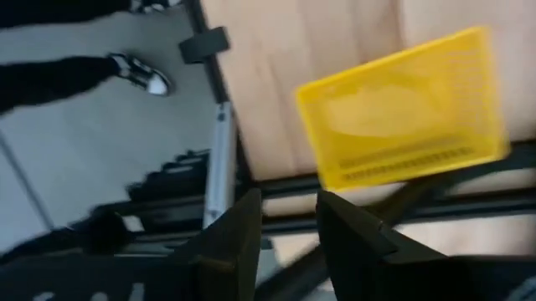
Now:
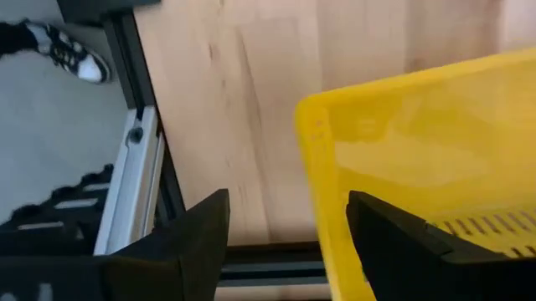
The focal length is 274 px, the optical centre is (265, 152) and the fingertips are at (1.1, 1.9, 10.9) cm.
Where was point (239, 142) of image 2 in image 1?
[275, 117]
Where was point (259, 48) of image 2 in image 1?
[281, 65]
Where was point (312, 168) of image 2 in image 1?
[310, 130]
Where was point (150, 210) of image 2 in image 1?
[233, 161]
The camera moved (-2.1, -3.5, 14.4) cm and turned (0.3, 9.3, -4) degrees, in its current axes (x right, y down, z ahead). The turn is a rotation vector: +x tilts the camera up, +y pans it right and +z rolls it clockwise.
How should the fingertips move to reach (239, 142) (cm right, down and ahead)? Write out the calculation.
Same point in image 1: (275, 117)
Lens distortion: small
With the camera's turn undone = (275, 117) rotated by (-0.3, -9.3, 4) degrees = (233, 117)
Shift in y = 117 − 142 = -25 px
Pixels from centre = 117 − 152 = -35 px
Depth = (focal length × move down − pixels from centre × move ahead) ÷ shift = (274 × (-3.5) − (-35) × 14.4) ÷ (-25) = (-959 − (-504)) ÷ (-25) = -455 ÷ (-25) = 18.2 cm
Right of the camera = (x − centre x) × depth ÷ focal length = (239 − 265) × 18.2 ÷ 274 = -1.7 cm
Down from the camera = (y − centre y) × depth ÷ focal length = (142 − 152) × 18.2 ÷ 274 = -0.7 cm
From the fingertips = (right, down, depth) − fingertips = (-1.7, -0.7, 18.2) − (1.1, 1.9, 10.9) = (-2.8, -2.6, 7.3) cm
Between the fingers? no
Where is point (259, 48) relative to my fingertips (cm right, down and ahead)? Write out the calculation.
Same point in image 1: (281, 65)
Lens distortion: small
With the camera's turn undone = (281, 65) rotated by (-0.3, -9.3, 4) degrees = (242, 66)
Shift in y = 66 − 48 = 18 px
Pixels from centre = 66 − 152 = -86 px
Depth = (focal length × move down − pixels from centre × move ahead) ÷ shift = (274 × (-3.5) − (-86) × 14.4) ÷ 18 = (-959 − (-1238.4)) ÷ 18 = 279.4 ÷ 18 = 15.5 cm
Right of the camera = (x − centre x) × depth ÷ focal length = (259 − 265) × 15.5 ÷ 274 = -0.3 cm
Down from the camera = (y − centre y) × depth ÷ focal length = (48 − 152) × 15.5 ÷ 274 = -5.9 cm
From the fingertips = (right, down, depth) − fingertips = (-0.3, -5.9, 15.5) − (1.1, 1.9, 10.9) = (-1.4, -7.8, 4.6) cm
Between the fingers? no
